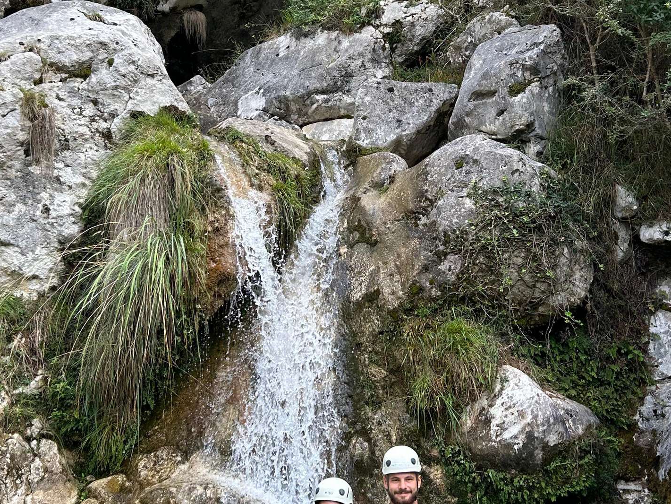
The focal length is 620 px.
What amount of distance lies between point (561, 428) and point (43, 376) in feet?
13.5

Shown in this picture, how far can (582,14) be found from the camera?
6.65 metres

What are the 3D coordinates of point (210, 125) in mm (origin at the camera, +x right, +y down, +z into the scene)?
(-1578, -1606, 7885)

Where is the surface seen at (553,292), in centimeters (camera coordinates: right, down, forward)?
(186, 35, 526)

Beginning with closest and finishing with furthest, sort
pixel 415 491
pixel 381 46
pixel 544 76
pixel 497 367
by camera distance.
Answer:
pixel 415 491, pixel 497 367, pixel 544 76, pixel 381 46

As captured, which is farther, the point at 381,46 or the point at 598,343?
the point at 381,46

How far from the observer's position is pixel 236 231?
5.51 metres

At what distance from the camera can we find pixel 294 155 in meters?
6.59

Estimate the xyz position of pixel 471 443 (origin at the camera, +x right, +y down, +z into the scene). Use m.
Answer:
(1.00, 1.40, 4.53)

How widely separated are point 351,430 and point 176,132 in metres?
3.38

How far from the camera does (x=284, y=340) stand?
17.5 feet

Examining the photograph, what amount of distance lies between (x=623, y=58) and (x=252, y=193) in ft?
13.8

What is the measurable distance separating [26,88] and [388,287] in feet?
12.9

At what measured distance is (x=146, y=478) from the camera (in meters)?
4.78

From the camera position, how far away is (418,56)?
8.85m

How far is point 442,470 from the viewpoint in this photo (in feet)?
15.1

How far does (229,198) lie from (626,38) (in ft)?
14.9

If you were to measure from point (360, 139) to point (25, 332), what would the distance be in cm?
411

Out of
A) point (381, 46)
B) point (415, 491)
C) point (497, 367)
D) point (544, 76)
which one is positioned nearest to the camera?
point (415, 491)

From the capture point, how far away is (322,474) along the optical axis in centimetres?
485

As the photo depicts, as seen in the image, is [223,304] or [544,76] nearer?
[223,304]

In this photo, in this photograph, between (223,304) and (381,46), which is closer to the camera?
(223,304)

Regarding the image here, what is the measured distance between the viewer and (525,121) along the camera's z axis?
6.45 meters
